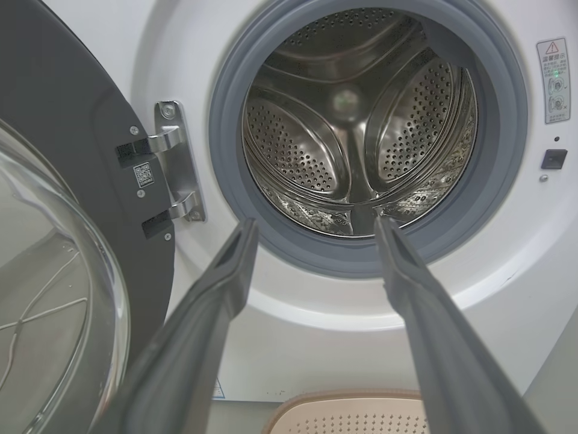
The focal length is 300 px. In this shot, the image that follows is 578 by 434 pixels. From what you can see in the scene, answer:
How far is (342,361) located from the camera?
47.2 centimetres

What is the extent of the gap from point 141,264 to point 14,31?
0.204 meters

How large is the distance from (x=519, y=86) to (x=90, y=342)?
0.439 m

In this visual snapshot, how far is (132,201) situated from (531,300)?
493 millimetres

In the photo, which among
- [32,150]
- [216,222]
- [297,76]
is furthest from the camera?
[297,76]

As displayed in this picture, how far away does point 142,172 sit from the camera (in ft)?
0.961

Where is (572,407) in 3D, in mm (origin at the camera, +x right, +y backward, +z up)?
(525, -484, -358)

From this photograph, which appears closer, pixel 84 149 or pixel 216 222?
pixel 84 149

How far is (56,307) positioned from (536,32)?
47.1 cm

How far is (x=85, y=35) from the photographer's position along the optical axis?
11.08 inches

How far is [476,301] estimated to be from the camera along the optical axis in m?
0.375

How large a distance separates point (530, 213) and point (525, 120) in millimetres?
117

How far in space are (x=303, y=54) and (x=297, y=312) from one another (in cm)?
49.9

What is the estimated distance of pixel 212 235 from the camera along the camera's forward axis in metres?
0.404

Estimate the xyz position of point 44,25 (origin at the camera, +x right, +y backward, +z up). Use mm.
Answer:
(-165, -206, 129)

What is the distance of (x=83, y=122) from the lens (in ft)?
0.790

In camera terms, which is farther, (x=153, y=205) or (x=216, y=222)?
(x=216, y=222)

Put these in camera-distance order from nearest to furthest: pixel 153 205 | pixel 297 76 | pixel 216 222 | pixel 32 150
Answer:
pixel 32 150
pixel 153 205
pixel 216 222
pixel 297 76

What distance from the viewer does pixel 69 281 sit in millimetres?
246

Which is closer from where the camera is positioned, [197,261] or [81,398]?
[81,398]

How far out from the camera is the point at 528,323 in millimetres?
388

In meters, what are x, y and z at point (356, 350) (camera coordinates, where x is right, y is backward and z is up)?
(0.104, -0.453, -0.205)

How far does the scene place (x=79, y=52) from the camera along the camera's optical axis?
228 millimetres
